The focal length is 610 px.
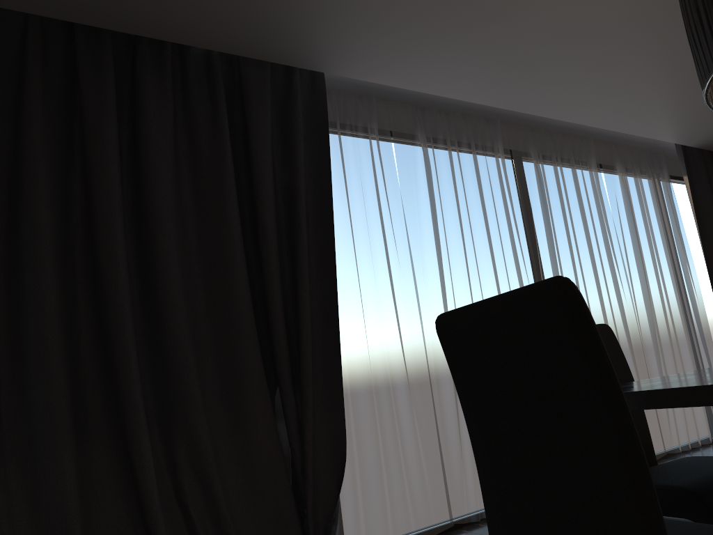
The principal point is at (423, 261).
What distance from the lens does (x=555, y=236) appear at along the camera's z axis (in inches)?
184

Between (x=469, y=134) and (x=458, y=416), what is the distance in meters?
1.98

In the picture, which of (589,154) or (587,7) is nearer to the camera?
(587,7)

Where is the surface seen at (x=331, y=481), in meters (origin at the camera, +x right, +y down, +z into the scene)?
(-0.45, 1.08, 3.00)

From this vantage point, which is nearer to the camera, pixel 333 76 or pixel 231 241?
pixel 231 241

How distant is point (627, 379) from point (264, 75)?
2.36 metres

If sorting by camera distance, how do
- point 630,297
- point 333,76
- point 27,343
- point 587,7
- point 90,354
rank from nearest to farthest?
1. point 27,343
2. point 90,354
3. point 587,7
4. point 333,76
5. point 630,297

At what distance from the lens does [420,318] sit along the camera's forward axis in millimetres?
3734

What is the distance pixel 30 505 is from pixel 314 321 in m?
1.43

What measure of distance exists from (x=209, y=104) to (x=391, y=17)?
1.01 m

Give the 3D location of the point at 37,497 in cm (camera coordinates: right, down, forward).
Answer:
(-138, 84, 219)

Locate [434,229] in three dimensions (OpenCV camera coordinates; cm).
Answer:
(7, -20, 392)

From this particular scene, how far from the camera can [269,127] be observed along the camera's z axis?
3.19 meters

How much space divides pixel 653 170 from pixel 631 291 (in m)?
1.37

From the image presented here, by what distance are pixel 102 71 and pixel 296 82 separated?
0.97m

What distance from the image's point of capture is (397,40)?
9.86 feet

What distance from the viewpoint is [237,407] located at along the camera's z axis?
110 inches

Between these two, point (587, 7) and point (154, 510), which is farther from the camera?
point (587, 7)

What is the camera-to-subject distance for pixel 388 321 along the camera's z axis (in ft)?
11.8

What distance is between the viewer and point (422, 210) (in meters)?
3.99

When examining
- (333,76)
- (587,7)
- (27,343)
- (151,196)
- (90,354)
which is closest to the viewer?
(27,343)

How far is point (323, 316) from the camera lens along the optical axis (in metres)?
3.22

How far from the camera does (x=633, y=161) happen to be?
5567 millimetres
